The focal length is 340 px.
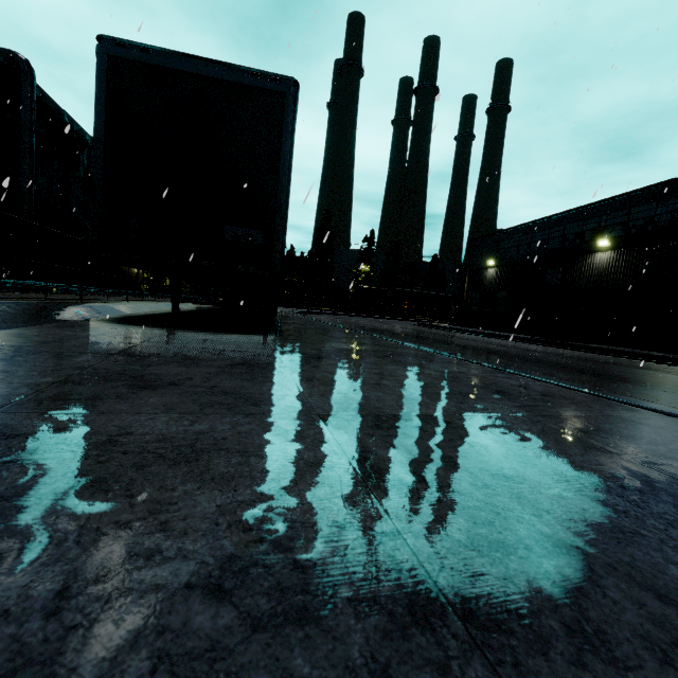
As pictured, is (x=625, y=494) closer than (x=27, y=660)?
No

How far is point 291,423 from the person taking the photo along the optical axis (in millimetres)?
1469

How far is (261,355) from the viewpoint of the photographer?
3.23 meters

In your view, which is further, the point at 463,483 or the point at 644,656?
the point at 463,483

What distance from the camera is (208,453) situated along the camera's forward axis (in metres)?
1.10

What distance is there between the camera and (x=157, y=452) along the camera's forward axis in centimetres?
108

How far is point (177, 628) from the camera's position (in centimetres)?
52

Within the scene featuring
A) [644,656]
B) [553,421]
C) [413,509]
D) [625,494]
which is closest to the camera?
[644,656]

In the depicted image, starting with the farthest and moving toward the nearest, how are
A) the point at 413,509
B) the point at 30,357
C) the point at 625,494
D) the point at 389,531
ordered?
the point at 30,357
the point at 625,494
the point at 413,509
the point at 389,531

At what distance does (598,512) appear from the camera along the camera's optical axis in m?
0.98

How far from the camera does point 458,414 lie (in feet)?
6.11

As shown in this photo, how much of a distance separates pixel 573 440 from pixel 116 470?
1.87m

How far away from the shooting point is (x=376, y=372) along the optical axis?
2938mm

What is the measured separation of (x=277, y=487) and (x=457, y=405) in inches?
56.6

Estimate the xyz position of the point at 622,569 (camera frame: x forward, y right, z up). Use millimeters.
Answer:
(751, 628, -511)

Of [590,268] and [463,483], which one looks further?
[590,268]

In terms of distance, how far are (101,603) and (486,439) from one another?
1.42 meters

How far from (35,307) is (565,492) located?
11728 millimetres

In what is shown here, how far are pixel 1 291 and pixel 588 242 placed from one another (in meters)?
26.4

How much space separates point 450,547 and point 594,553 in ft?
1.15

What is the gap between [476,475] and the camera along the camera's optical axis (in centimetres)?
114

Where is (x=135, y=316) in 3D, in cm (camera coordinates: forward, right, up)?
(639, -385, 43)

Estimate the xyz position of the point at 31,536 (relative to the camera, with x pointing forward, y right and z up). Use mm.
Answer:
(675, -613, -394)
